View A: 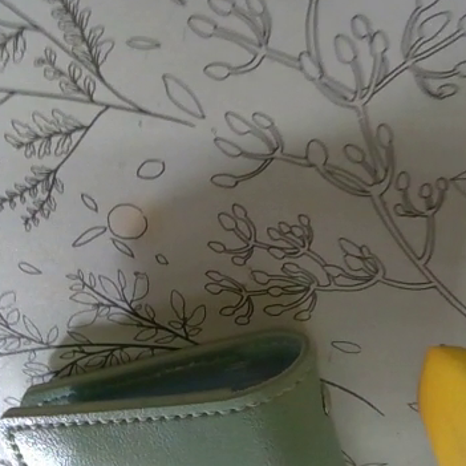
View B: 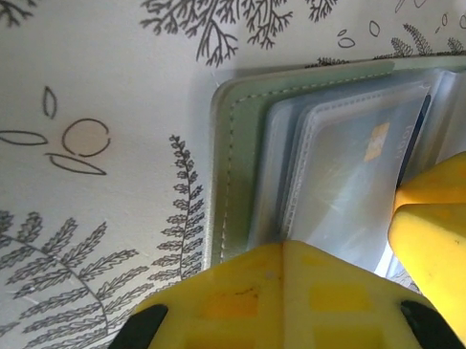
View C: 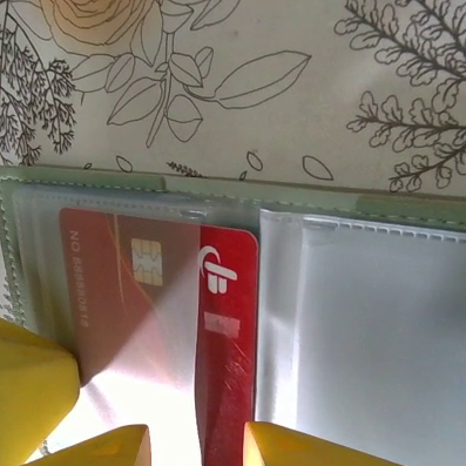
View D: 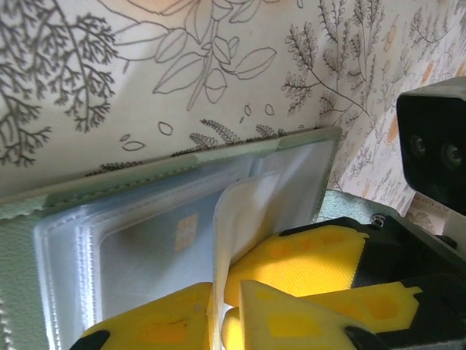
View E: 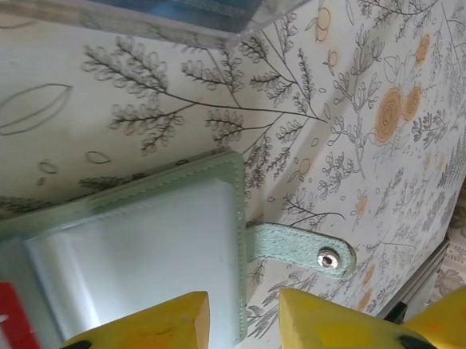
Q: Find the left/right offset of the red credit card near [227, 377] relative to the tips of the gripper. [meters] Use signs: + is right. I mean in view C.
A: 0.007
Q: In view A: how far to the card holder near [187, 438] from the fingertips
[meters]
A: 0.028
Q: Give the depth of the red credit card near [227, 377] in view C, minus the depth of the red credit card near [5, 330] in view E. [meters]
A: 0.032
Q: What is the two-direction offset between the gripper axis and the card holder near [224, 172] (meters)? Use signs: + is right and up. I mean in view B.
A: (-0.013, 0.027)
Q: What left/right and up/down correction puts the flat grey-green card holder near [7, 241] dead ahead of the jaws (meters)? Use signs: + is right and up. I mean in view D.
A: (-0.045, 0.036)
